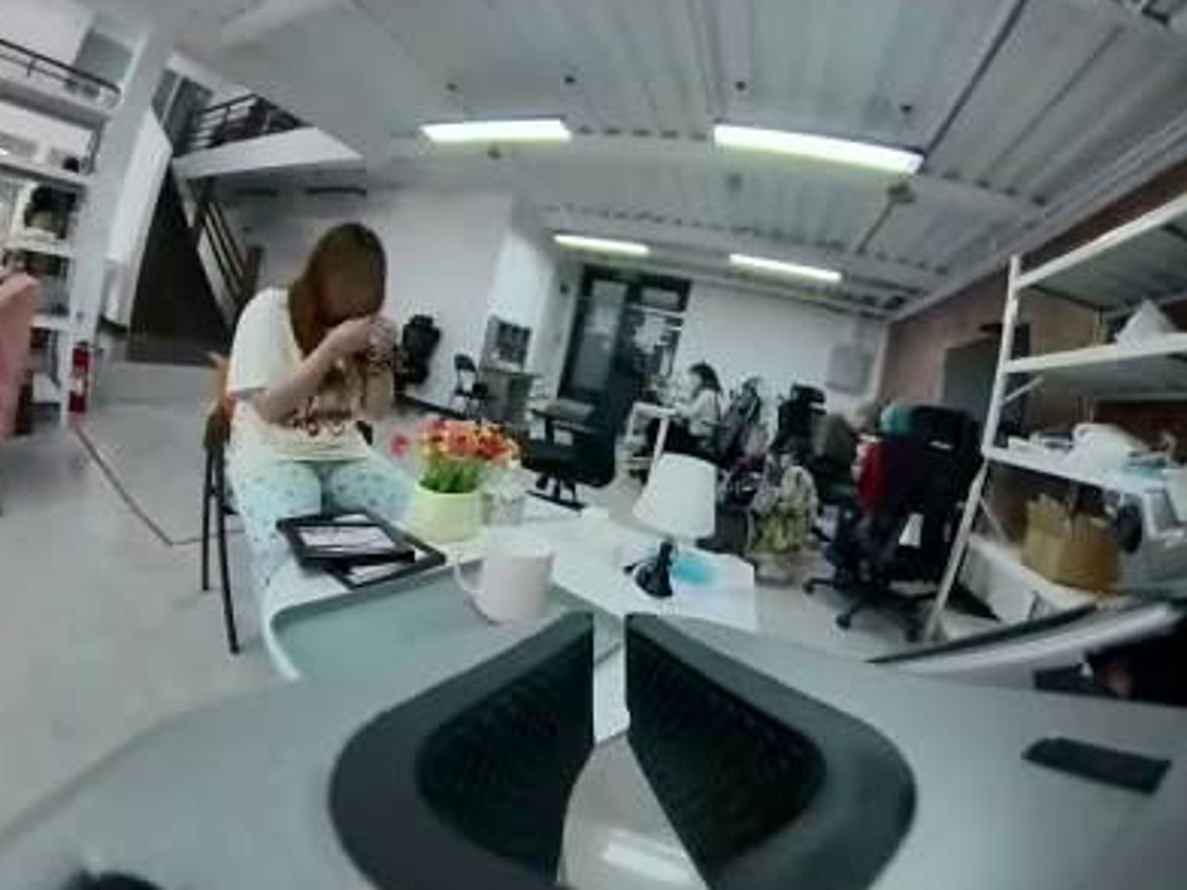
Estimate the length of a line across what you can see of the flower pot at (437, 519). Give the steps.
Actual size ≈ 11.2 cm
Edge pixels: (407, 514), (480, 519)
Size in the image = √((480 - 407)² + (519 - 514)²) = 73 px
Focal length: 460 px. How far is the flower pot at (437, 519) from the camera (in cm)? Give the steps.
Depth = focal length × actual size / size in the image = 460 × 11.2 / 73 = 70.6 cm
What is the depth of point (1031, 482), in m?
2.185
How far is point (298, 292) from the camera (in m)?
1.037
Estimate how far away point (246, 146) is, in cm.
460.1
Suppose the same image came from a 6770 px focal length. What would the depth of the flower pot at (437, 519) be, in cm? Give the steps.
Depth = focal length × actual size / size in the image = 6770 × 11.2 / 73 = 1038.7 cm
